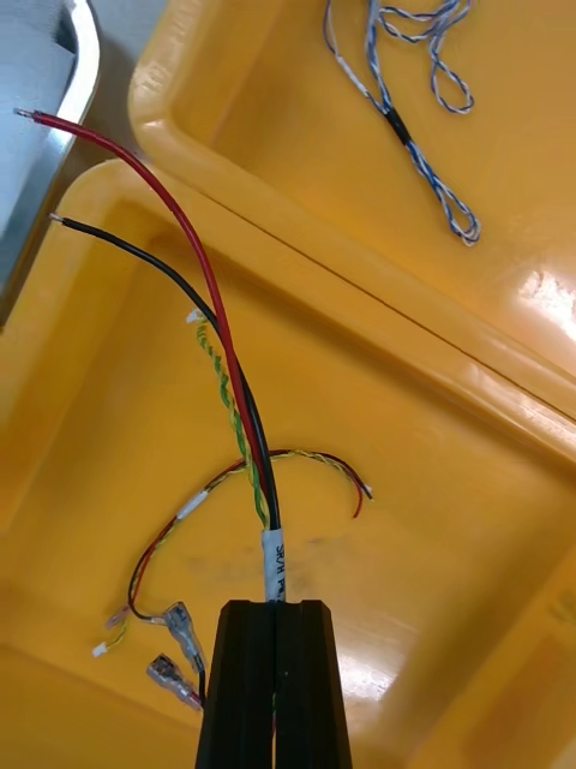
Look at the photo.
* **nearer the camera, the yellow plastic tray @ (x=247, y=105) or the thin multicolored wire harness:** the yellow plastic tray
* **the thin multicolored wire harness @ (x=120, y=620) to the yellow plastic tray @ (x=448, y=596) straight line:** 0.198 meters
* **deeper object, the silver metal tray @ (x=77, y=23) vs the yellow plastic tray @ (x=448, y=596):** the yellow plastic tray
